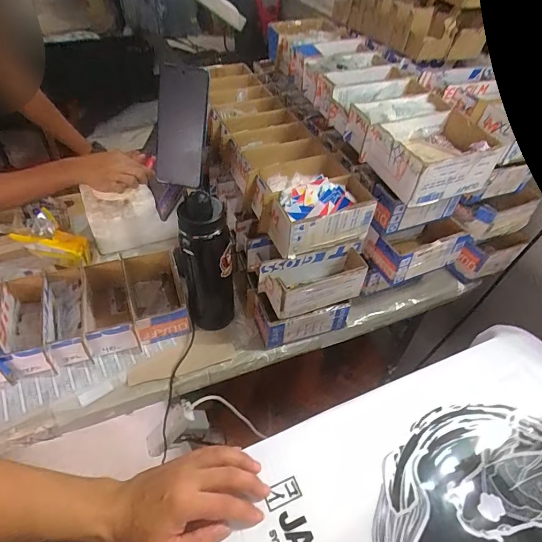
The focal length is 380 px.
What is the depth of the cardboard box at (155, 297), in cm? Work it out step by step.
Endpoints: (147, 253), (165, 340)
Actual span ~ 16.3 cm
Apparent span = sqrt((165 - 147)**2 + (340 - 253)**2) = 89 px
Distance = focal length * actual span / apparent span = 380 * 16.3 / 89 = 69.6 cm
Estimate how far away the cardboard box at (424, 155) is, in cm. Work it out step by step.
Endpoints: (372, 170), (500, 142)
Actual span ~ 21.1 cm
Apparent span = sqrt((500 - 372)**2 + (170 - 142)**2) = 131 px
Distance = focal length * actual span / apparent span = 380 * 21.1 / 131 = 61.2 cm
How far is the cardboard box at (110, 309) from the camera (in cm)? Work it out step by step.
Endpoints: (97, 264), (113, 354)
Actual span ~ 16.1 cm
Apparent span = sqrt((113 - 97)**2 + (354 - 264)**2) = 91 px
Distance = focal length * actual span / apparent span = 380 * 16.1 / 91 = 67.2 cm
